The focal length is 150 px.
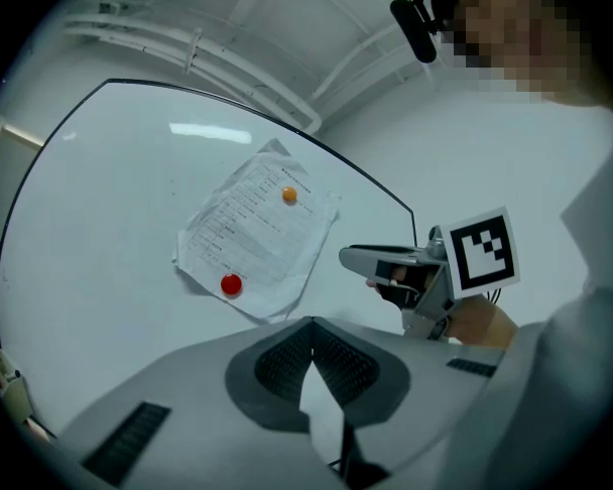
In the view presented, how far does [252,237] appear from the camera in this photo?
9.33 inches

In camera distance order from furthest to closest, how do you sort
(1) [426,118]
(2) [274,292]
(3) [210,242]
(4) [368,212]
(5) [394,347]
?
1. (1) [426,118]
2. (4) [368,212]
3. (2) [274,292]
4. (3) [210,242]
5. (5) [394,347]

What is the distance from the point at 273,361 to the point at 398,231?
533mm

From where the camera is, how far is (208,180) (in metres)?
0.216

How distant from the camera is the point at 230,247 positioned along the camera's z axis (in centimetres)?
21.7

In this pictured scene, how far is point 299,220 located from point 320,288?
13.5 centimetres

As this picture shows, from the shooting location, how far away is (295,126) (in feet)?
4.046

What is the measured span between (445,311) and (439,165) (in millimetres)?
1035

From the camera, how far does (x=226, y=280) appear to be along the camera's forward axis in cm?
19.8

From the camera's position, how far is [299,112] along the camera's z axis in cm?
124.6

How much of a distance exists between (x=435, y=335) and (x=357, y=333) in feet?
0.411

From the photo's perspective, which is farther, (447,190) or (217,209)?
(447,190)

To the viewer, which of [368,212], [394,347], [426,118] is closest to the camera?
[394,347]

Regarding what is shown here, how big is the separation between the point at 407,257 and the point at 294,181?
0.822ft

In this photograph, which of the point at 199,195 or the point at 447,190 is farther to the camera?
the point at 447,190

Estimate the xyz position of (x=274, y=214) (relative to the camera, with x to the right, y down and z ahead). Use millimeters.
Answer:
(-57, -55, 264)

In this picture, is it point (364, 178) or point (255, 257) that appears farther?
point (364, 178)

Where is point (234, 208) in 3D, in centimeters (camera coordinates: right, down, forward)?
(-11.7, -5.9, 23.0)

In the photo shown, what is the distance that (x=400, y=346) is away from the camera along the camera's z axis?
0.204 feet

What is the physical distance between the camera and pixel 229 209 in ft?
0.739

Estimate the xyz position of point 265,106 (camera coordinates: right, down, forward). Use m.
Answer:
(-0.373, -1.240, 1.053)

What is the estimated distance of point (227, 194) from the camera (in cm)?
22.7

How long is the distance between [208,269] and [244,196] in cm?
13.2
